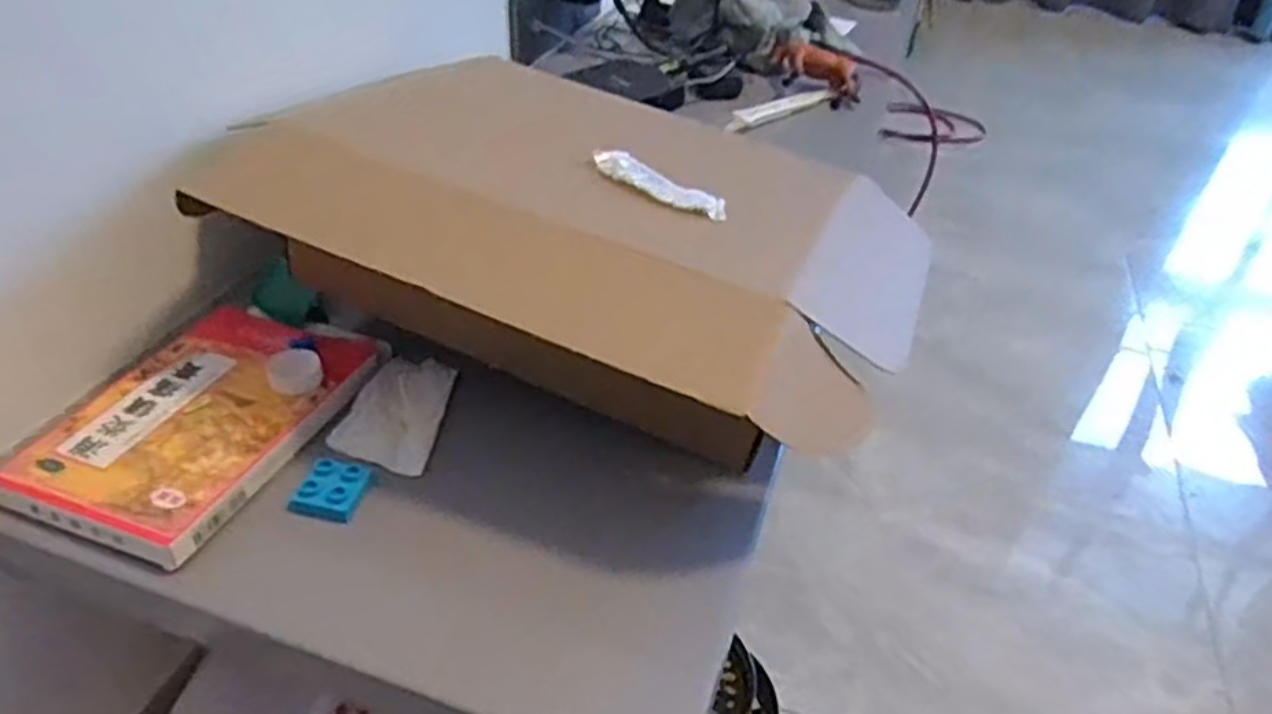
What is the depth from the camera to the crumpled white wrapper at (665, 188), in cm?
52.2
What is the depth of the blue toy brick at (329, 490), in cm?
45.9
